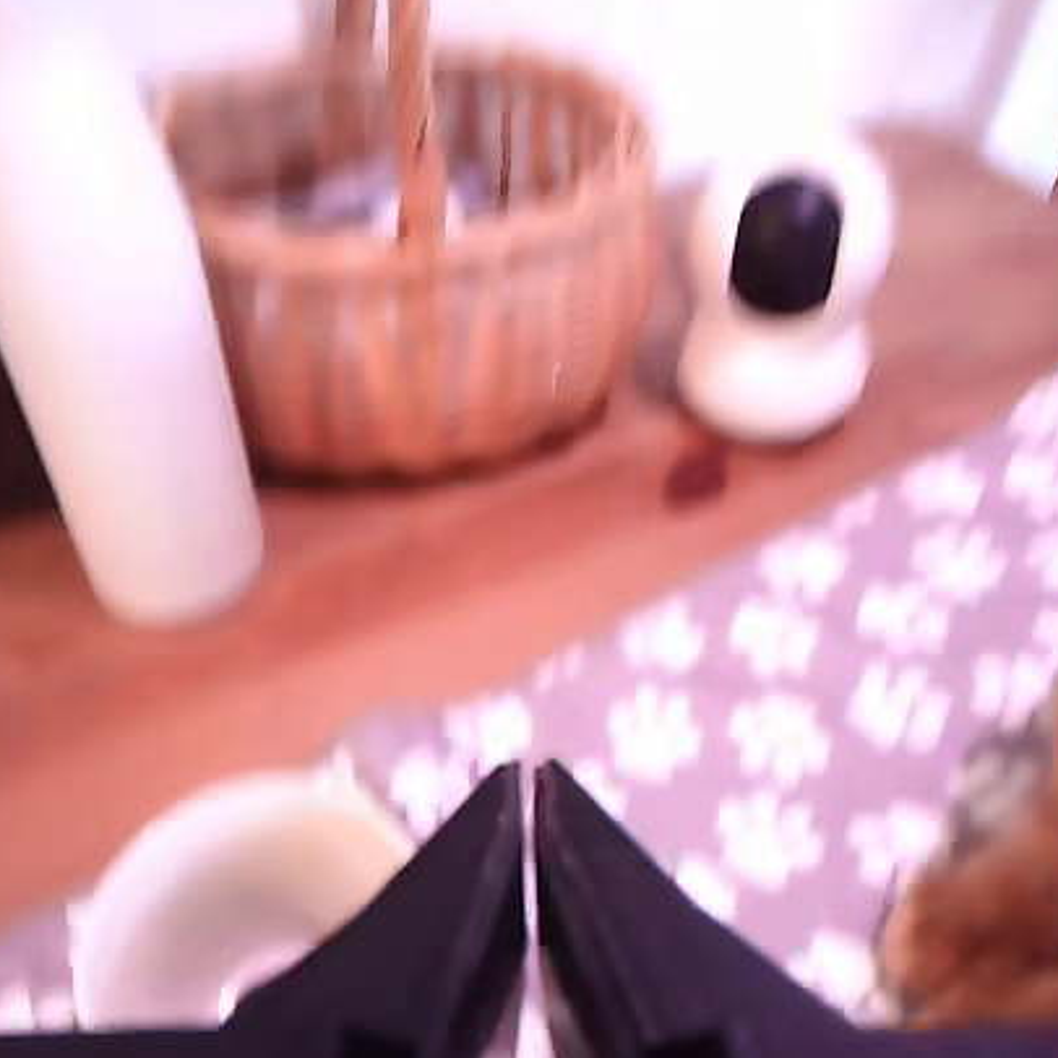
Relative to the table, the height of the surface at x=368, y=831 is 7 centimeters.
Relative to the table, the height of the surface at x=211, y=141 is 11 centimeters.
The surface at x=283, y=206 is 8 centimeters above the table.
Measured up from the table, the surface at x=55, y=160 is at 18 centimeters.
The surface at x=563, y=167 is 8 centimeters above the table.
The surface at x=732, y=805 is 0 centimeters above the table.
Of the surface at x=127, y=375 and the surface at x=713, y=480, the surface at x=127, y=375 is higher.
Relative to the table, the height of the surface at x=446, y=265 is 11 centimeters.
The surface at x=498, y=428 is 3 centimeters above the table.
